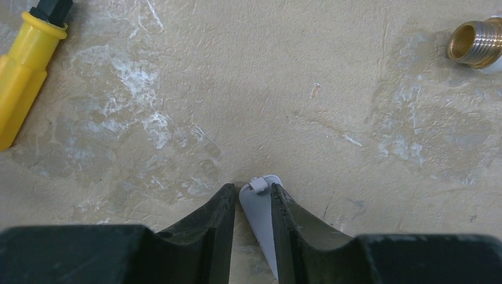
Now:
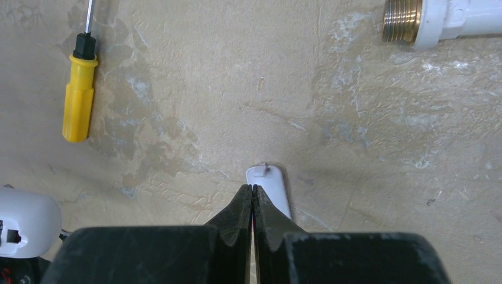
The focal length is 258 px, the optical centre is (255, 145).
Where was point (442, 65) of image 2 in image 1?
[487, 91]
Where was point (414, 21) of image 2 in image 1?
[500, 46]
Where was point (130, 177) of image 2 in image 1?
[89, 208]
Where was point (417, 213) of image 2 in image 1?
[461, 230]
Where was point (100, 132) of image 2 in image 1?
[42, 139]
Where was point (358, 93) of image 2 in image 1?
[416, 110]
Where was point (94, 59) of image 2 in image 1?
[64, 28]
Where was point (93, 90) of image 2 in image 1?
[46, 74]
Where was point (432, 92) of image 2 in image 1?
[478, 114]
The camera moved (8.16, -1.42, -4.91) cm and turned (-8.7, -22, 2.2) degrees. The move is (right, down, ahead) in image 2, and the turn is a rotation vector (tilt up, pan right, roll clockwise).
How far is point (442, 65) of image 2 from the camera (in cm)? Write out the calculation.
In image 1: (487, 91)
Lens distortion: small
Without the rotation = (487, 91) rotated by (8.7, 22, -2.2) degrees = (814, -29)
Shift in x = 814 − 442 = 372 px
Pixels from centre = 814 − 255 = 559 px
Depth = (focal length × move right − pixels from centre × move ahead) ÷ shift = (258 × 8.16 − 559 × (-4.91)) ÷ 372 = (2105.28 − (-2744.69)) ÷ 372 = 4849.97 ÷ 372 = 13.0 cm
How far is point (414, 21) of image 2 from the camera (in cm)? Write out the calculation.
In image 1: (500, 46)
Lens distortion: small
Without the rotation = (500, 46) rotated by (8.7, 22, -2.2) degrees = (881, -132)
Shift in x = 881 − 414 = 467 px
Pixels from centre = 881 − 255 = 626 px
Depth = (focal length × move right − pixels from centre × move ahead) ÷ shift = (258 × 8.16 − 626 × (-4.91)) ÷ 467 = (2105.28 − (-3073.66)) ÷ 467 = 5178.94 ÷ 467 = 11.1 cm
